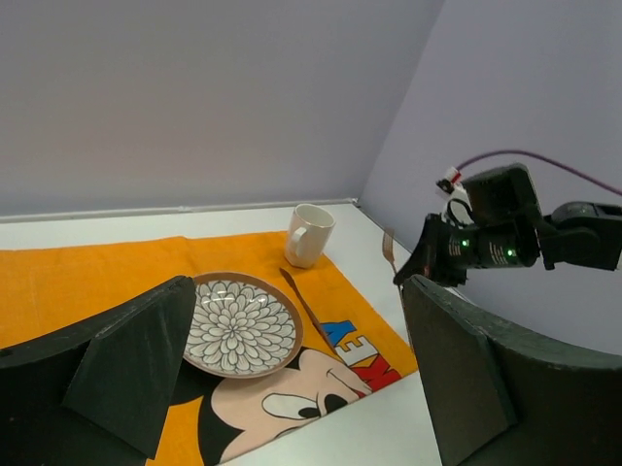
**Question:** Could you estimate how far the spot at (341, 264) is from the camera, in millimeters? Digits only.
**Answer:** 832

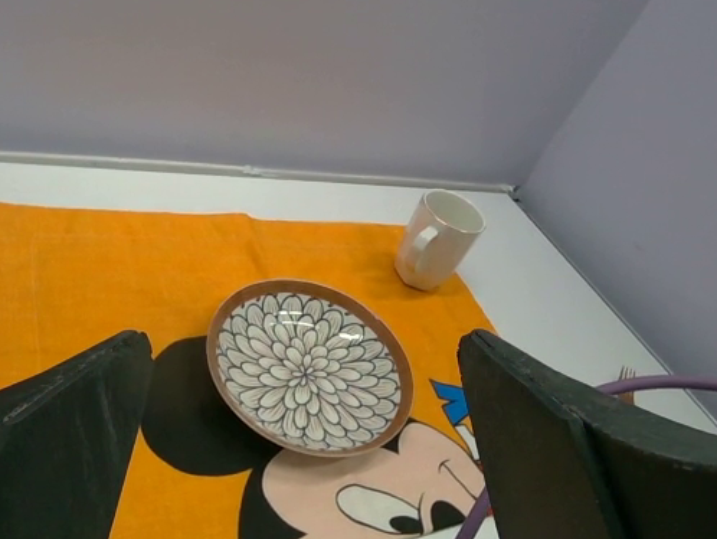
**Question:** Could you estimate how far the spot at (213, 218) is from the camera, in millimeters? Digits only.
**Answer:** 671

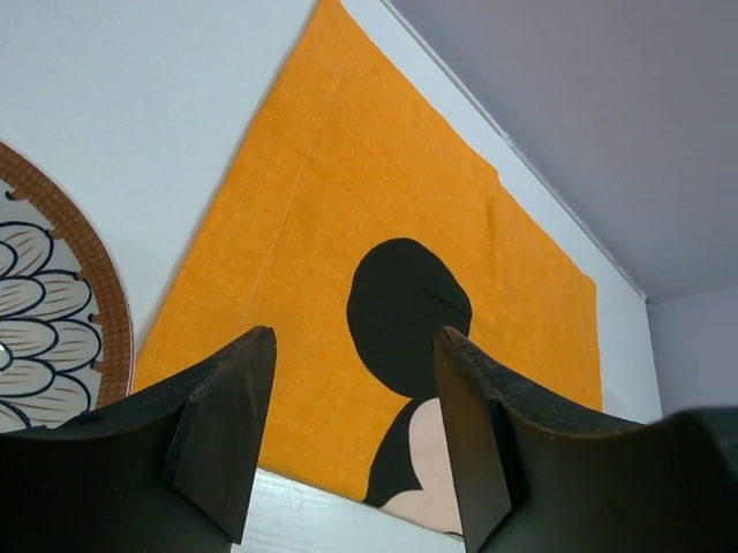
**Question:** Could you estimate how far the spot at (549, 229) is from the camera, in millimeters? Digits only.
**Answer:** 655

